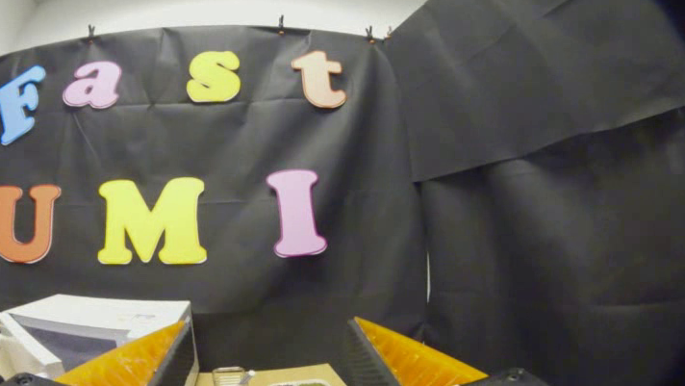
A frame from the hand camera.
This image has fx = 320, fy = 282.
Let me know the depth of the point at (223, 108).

Maybe 97.0 cm.

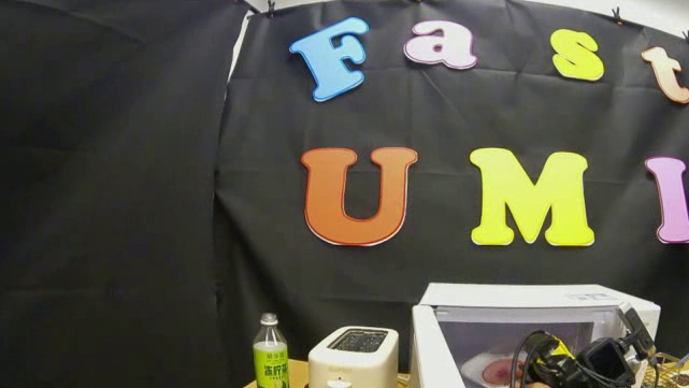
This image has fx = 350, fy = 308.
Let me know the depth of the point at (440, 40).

Maybe 99.0 cm.

